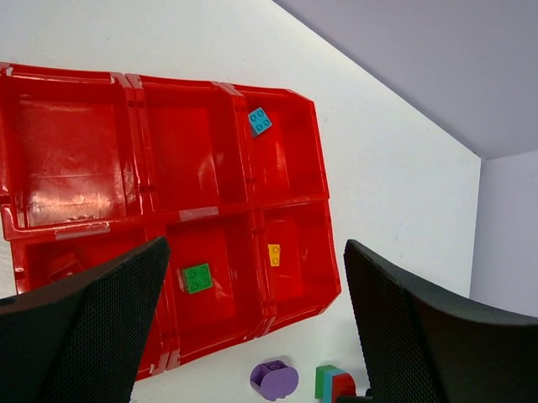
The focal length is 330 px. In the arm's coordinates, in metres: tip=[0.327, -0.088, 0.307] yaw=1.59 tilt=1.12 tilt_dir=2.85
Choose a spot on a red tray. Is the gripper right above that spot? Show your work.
Red tray: at (118, 161)
Where the gripper would land: (135, 247)
Error right in the picture ≈ -0.027 m
Error up in the picture ≈ 0.102 m
Picture right, in the arm's axes = (cos(yaw), sin(yaw)) = (cos(1.59), sin(1.59)) = (-0.019, 1.000)
Picture up, in the arm's axes = (-sin(yaw), cos(yaw)) = (-1.000, -0.019)
Move = error right * picture right + error up * picture up = -0.027 * (-0.019, 1.000) + 0.102 * (-1.000, -0.019) = (-0.101, -0.029) m
Goal = tip + move = (0.327, -0.088) + (-0.101, -0.029) = (0.226, -0.117) m
Length of the move = sqrt((-0.101)^2 + (-0.029)^2) = 0.105 m
Lined up (within 0.02 m)? 0.105 >= 0.02, so no
